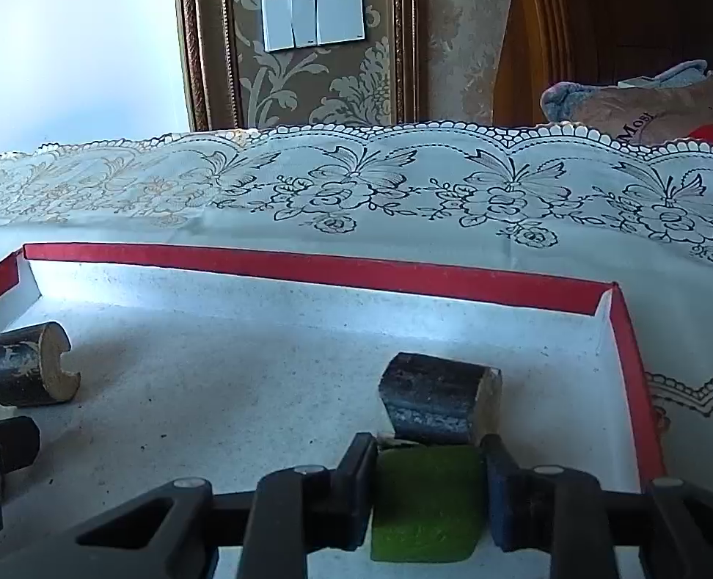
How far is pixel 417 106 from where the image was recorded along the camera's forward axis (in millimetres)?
981

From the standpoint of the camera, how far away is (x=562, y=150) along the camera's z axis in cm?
42.4

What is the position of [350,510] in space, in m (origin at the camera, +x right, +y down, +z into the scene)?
(-0.002, 0.040, 0.094)

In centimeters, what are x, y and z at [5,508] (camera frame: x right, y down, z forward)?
(-13.6, 7.9, 16.4)

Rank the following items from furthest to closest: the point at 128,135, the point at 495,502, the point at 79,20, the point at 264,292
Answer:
the point at 128,135 > the point at 79,20 > the point at 264,292 > the point at 495,502

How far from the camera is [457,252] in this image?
0.295 meters

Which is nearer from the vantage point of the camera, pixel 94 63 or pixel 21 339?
pixel 21 339

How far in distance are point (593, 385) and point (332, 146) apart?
13.10 inches

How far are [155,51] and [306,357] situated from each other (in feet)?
2.273

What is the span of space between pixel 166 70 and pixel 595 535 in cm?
83.4

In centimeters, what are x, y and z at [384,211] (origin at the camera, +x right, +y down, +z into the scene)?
(1.7, -5.0, 34.8)

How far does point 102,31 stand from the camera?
27.08 inches

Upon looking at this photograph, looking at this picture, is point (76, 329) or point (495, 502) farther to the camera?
point (76, 329)

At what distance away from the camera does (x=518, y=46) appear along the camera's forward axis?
0.979m

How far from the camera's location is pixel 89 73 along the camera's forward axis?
2.333ft

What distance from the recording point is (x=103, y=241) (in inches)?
13.72

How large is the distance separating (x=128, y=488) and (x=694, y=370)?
22.7cm

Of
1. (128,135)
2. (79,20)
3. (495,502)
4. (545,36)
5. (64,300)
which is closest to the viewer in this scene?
(495,502)

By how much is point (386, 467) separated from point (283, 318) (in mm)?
130

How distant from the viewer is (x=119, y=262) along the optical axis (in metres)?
0.262

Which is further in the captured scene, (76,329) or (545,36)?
(545,36)

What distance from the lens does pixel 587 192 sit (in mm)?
359

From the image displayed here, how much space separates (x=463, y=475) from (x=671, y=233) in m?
0.266
